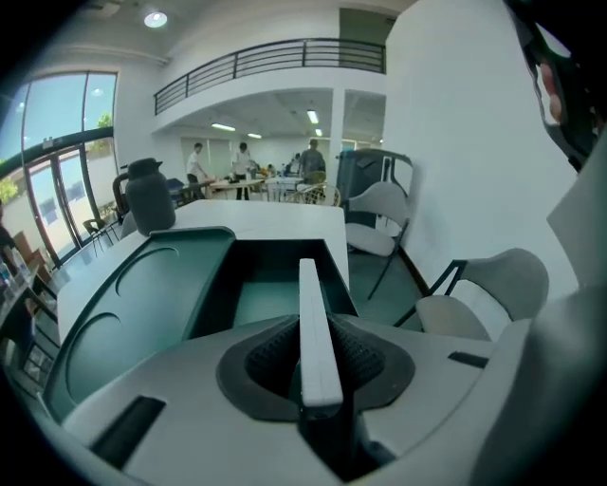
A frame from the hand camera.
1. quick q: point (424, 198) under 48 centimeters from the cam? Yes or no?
No.
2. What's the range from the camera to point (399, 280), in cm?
128.7 centimeters.
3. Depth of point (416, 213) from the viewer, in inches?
51.4 inches.
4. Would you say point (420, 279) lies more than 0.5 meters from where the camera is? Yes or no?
Yes.
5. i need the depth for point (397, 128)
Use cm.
160.0 centimeters.
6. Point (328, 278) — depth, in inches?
7.3 inches.
